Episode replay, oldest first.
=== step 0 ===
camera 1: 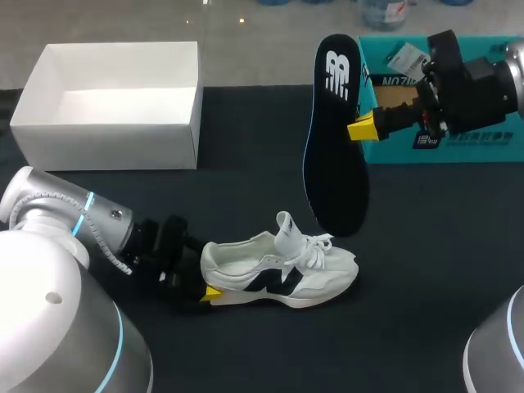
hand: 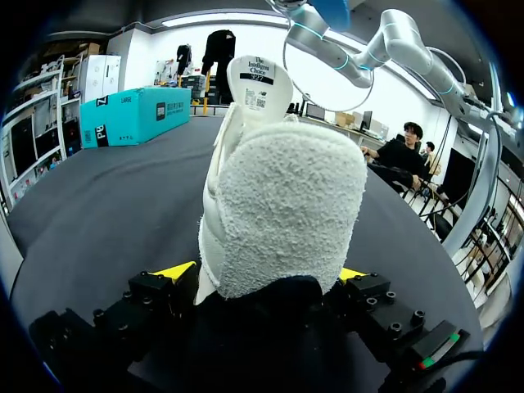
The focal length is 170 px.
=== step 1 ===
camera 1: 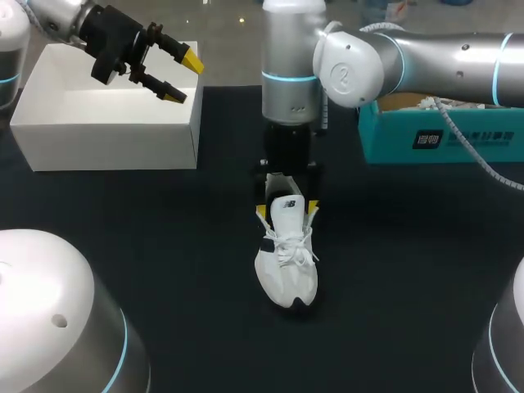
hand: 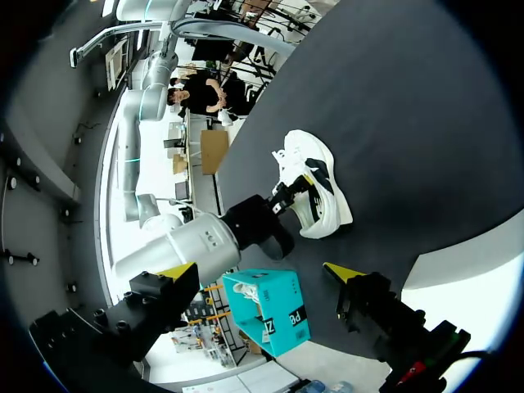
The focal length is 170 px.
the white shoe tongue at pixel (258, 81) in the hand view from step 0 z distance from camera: 5.5 inches
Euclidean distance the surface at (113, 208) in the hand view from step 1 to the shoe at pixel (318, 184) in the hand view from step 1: 145.7 inches
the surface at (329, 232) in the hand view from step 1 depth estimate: 13.2 inches
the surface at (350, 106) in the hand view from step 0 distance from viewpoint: 108.5 inches
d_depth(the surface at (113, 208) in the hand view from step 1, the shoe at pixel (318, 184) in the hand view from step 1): 84.3 inches
